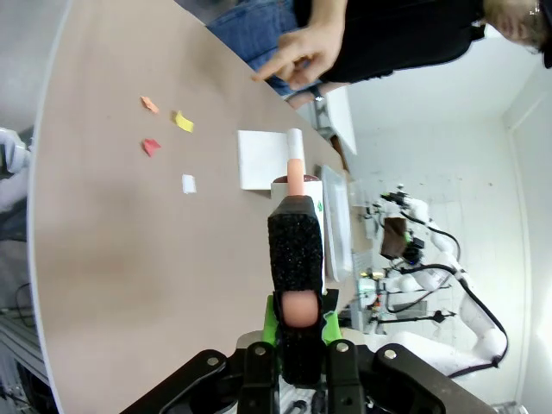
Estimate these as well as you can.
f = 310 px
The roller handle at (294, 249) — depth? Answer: 0.107 meters
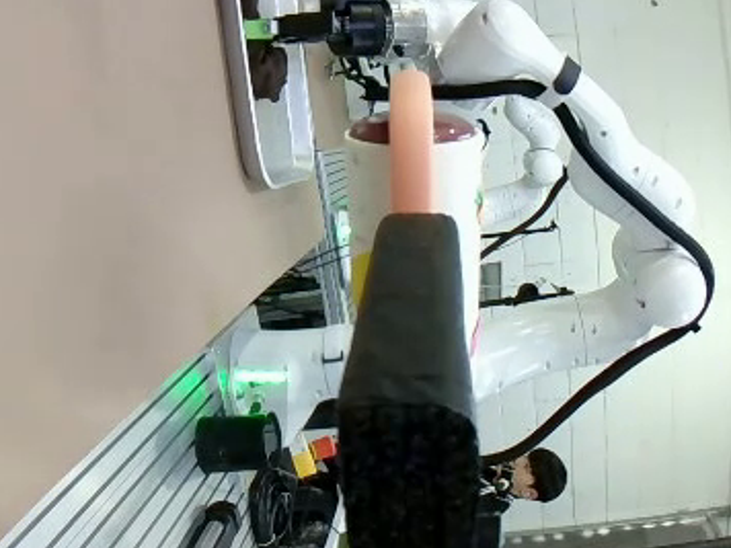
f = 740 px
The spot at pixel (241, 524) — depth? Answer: 1.065 meters
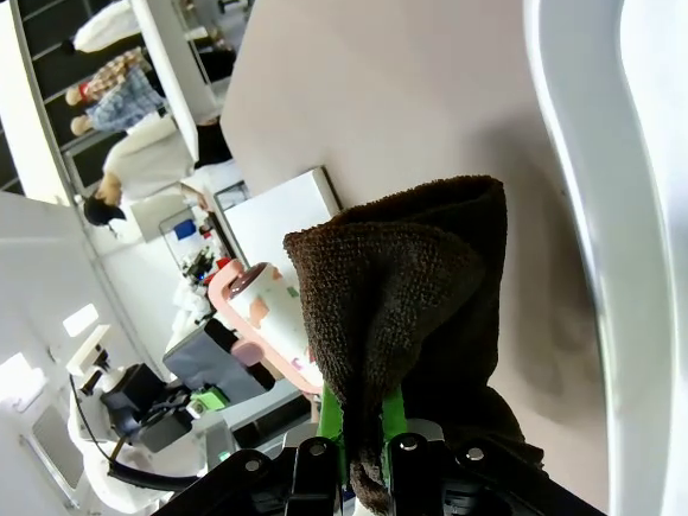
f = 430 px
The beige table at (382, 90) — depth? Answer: 0.234 meters
